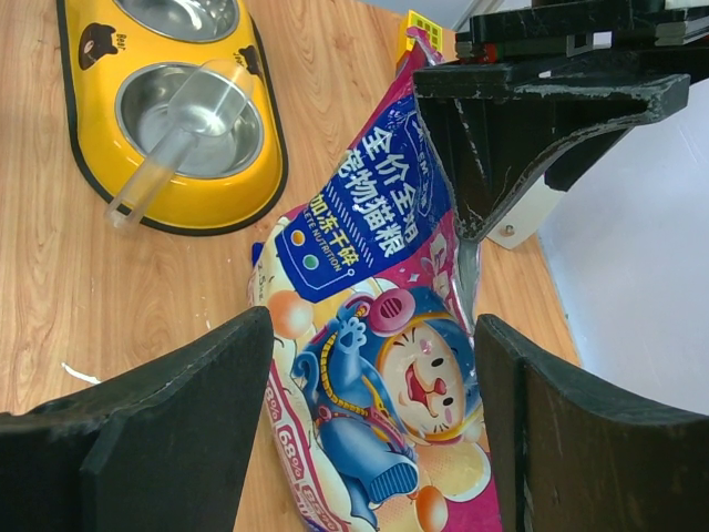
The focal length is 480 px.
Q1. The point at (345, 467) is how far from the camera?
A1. 32.8 cm

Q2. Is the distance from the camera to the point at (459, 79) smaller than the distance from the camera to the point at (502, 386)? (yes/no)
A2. No

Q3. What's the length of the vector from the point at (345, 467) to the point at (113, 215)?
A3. 27.4 cm

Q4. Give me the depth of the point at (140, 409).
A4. 7.6 cm

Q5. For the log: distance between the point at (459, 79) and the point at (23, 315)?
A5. 39.2 cm

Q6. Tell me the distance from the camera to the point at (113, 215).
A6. 40.5 cm

